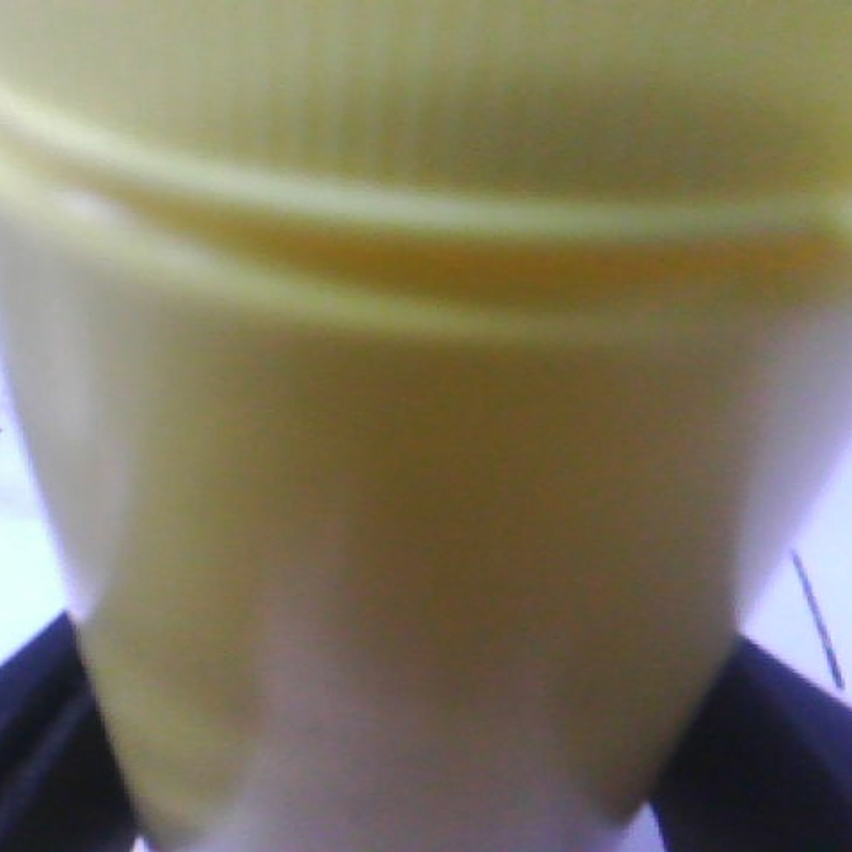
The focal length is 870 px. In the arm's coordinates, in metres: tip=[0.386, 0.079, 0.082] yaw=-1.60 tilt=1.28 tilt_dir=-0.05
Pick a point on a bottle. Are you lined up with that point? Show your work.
Bottle: pixel (402, 409)
Spot straight below the gripper: (382, 645)
Offset right in the image ~ -0.001 m
Offset up in the image ~ -0.010 m (measured in the arm's xy plane; from this camera angle, the point appears above the landing spot)
Image right, in the arm's axes = (cos(yaw), sin(yaw)) = (cos(-1.60), sin(-1.60)) = (-0.029, -1.000)
Image up, in the arm's axes = (-sin(yaw), cos(yaw)) = (1.000, -0.029)
Move = offset right * image right + offset up * image up = -0.001 * (-0.029, -1.000) + (-0.010) * (1.000, -0.029) = (-0.010, 0.001) m
New position = tip + move = (0.386, 0.079) + (-0.010, 0.001) = (0.376, 0.080) m
Length of the move = sqrt((-0.010)**2 + 0.001**2) = 0.010 m
Lined up (within 0.02 m)? 0.010 < 0.02, so yes
